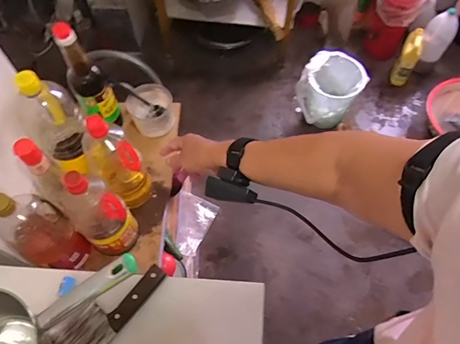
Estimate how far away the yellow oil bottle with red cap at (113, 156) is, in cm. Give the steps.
Edge pixels: (85, 118), (145, 203)
Physical span: about 20.0 cm
Span in the image = sqrt((145 - 85)^2 + (203 - 118)^2) = 104 px
Focal length: about 370 px
Distance from the camera = focal length * physical span / span in the image = 370 * 20.0 / 104 = 71.2 cm
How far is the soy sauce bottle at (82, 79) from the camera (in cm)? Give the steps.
Edge pixels: (56, 21), (118, 125)
Physical span: about 25.3 cm
Span in the image = sqrt((118 - 56)^2 + (125 - 21)^2) = 121 px
Distance from the camera = focal length * physical span / span in the image = 370 * 25.3 / 121 = 77.4 cm
